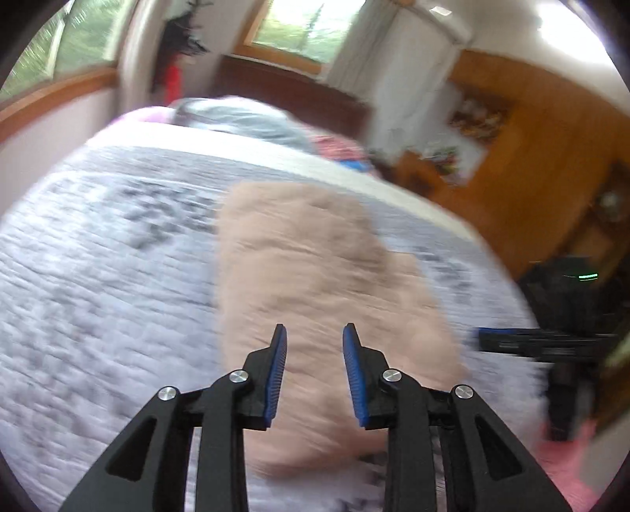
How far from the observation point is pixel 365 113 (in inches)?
89.10

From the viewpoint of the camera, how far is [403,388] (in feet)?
0.235

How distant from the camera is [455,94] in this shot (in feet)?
6.918

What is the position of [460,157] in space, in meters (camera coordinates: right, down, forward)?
(1.854, -1.411, 2.446)

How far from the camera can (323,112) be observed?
2.200 metres

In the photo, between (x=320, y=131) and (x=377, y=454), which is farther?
(x=320, y=131)

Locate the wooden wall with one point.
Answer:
[525, 138]

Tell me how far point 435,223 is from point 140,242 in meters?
0.772

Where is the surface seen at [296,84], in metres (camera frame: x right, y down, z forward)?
(-0.186, -1.863, 1.941)

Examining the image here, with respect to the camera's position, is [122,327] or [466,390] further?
[122,327]

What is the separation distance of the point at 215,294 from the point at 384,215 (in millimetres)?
443

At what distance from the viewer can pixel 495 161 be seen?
58.99 inches

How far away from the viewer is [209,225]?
0.311 meters

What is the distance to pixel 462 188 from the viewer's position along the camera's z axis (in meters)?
1.869

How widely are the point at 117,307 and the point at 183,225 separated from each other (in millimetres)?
148

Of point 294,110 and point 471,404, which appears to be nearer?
point 471,404

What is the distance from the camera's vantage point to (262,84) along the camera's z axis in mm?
1872

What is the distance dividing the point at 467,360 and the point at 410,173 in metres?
2.731
